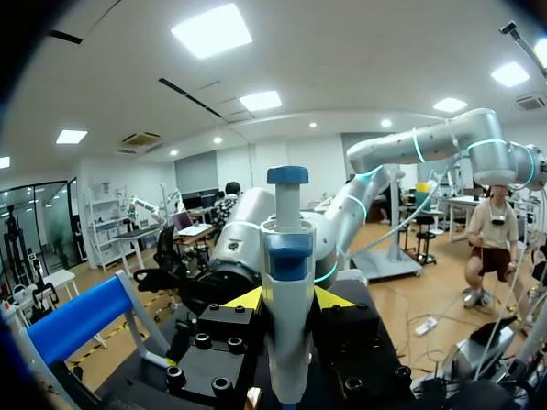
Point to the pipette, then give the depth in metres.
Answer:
[286, 290], 0.084 metres

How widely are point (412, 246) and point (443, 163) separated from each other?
4050 mm

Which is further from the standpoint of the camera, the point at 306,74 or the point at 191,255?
the point at 191,255

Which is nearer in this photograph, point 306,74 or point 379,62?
point 379,62

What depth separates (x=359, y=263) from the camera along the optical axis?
2.228 m

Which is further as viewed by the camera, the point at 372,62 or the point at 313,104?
the point at 313,104

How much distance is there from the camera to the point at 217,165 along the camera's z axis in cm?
568.4

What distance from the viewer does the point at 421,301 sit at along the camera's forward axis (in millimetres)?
1282

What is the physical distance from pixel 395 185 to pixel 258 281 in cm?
232.0

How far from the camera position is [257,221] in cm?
34.2

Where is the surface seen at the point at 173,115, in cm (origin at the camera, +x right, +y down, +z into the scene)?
(-172.3, -154.1, 274.6)

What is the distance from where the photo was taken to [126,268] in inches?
99.12

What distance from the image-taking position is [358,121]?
3981 millimetres

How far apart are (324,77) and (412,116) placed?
2580mm

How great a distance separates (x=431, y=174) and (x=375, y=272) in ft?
14.344

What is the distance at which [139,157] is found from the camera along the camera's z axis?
13.541 ft

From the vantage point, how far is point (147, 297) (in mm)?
1951

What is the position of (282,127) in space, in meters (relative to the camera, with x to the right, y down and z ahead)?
(0.185, -1.809, 4.317)
